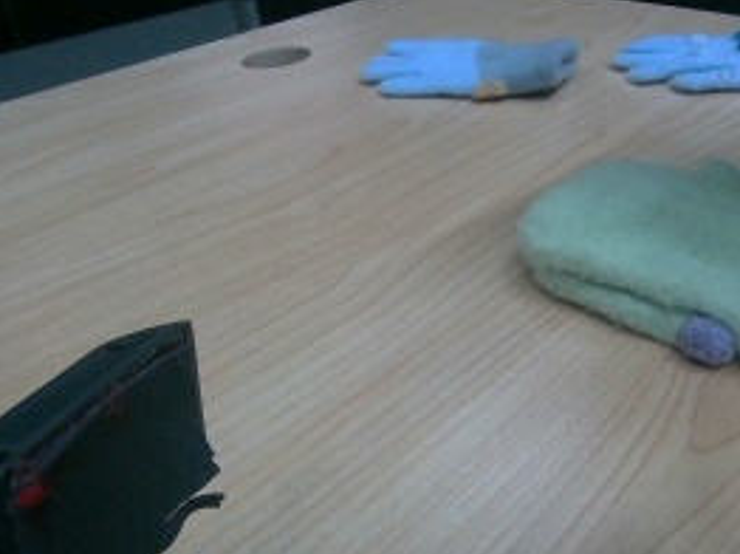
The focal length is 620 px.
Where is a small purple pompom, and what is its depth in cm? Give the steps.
Pixel: (704, 340)
Edges: (680, 329), (733, 355)
Size in pixels = √((733 - 680)² + (355 - 329)²) = 59 px
Real size ≈ 1.6 cm
Distance = focal length × real size / size in pixels = 620 × 1.6 / 59 = 16.8 cm
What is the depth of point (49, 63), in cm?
149.1
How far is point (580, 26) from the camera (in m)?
0.446
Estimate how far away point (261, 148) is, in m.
0.319
